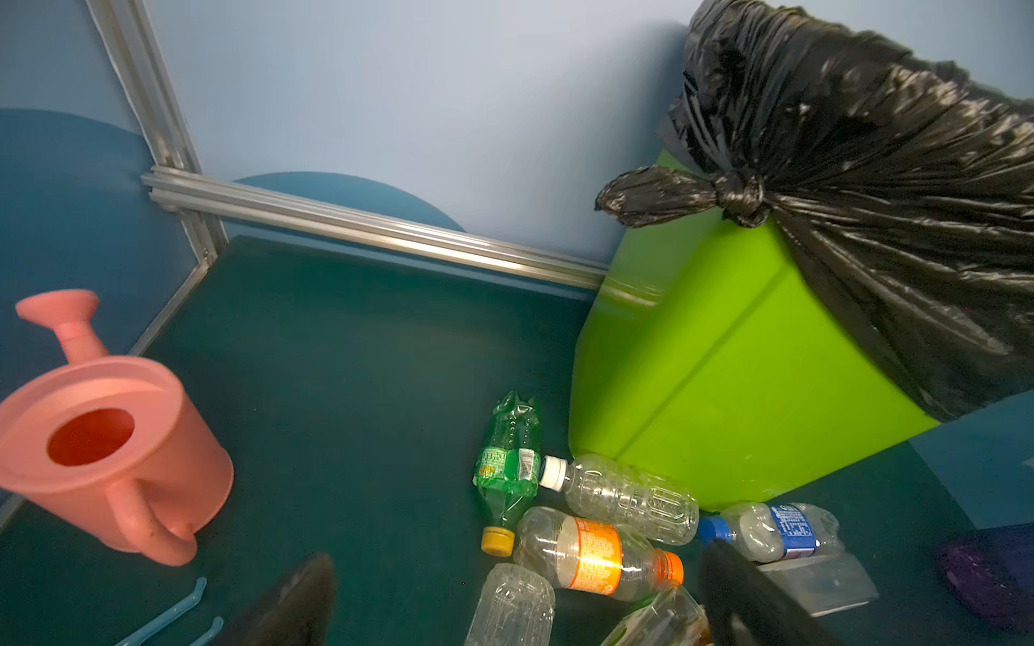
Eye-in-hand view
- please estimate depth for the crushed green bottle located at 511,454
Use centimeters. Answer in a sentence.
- The crushed green bottle located at 511,454 is at a depth of 37.8cm.
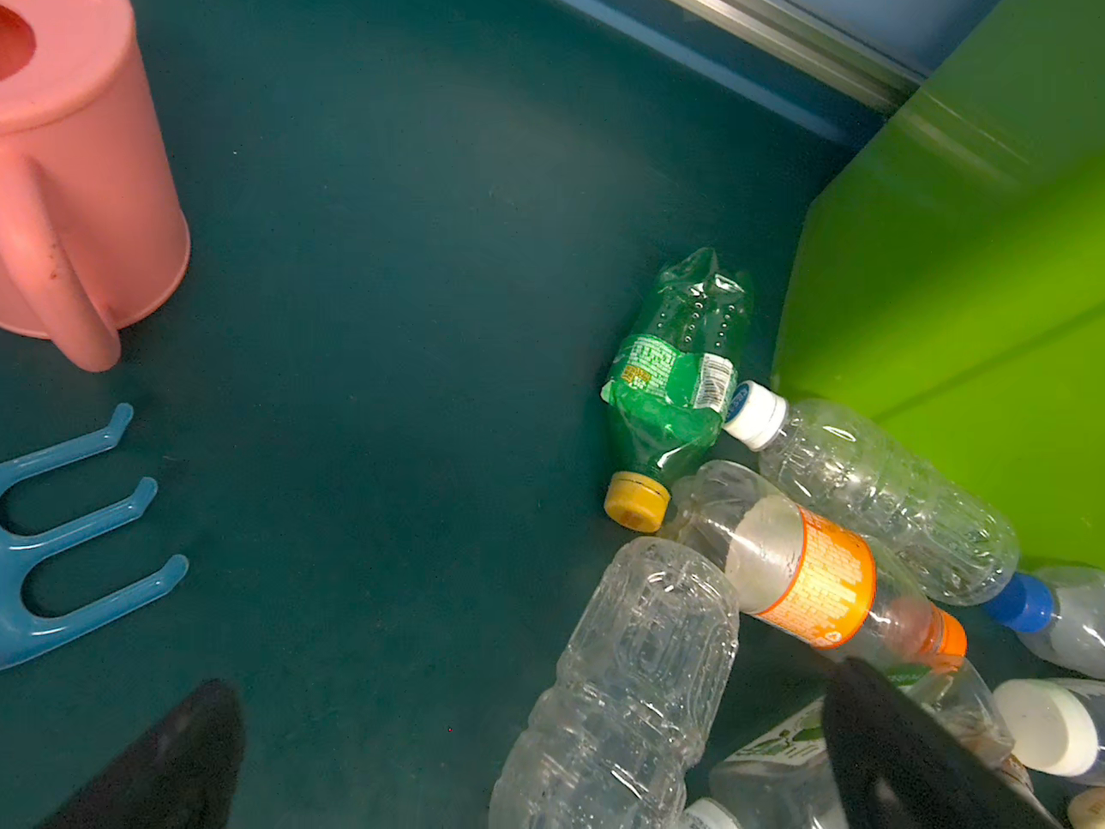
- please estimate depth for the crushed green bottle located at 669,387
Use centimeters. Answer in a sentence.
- The crushed green bottle located at 669,387 is at a depth of 30.9cm.
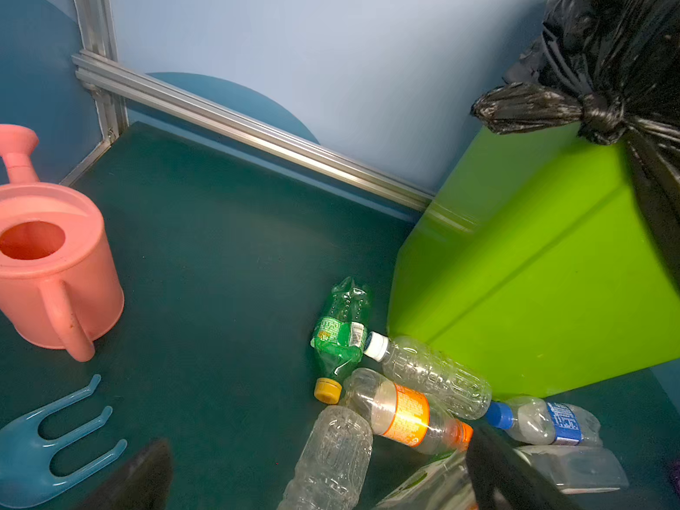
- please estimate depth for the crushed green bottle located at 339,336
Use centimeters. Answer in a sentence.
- The crushed green bottle located at 339,336 is at a depth of 36.9cm.
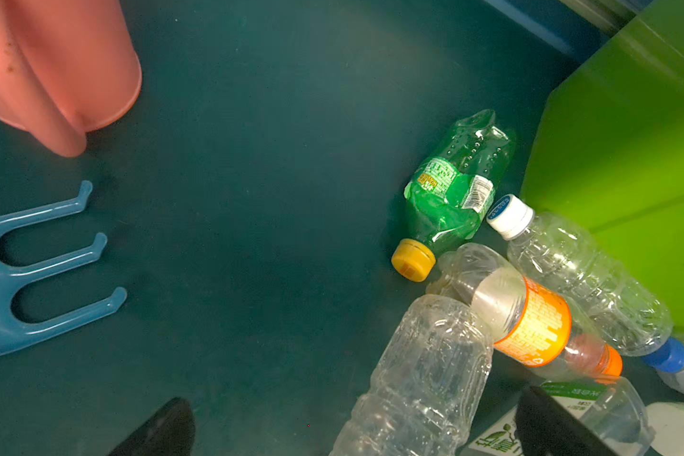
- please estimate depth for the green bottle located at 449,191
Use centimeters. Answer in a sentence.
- The green bottle located at 449,191 is at a depth of 25.9cm.
